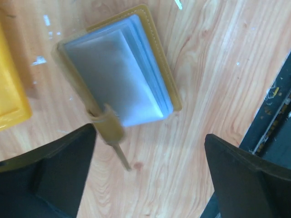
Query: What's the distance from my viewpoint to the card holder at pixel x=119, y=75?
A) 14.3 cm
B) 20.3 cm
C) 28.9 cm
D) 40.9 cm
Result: A)
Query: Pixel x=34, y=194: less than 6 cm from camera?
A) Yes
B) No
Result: B)
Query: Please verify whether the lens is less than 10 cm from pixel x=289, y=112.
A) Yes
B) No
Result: B)
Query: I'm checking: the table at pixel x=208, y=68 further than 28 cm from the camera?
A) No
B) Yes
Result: A)
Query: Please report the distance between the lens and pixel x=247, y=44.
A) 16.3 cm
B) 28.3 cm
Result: A)
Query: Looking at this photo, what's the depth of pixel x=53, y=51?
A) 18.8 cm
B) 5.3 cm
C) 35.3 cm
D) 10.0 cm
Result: A)
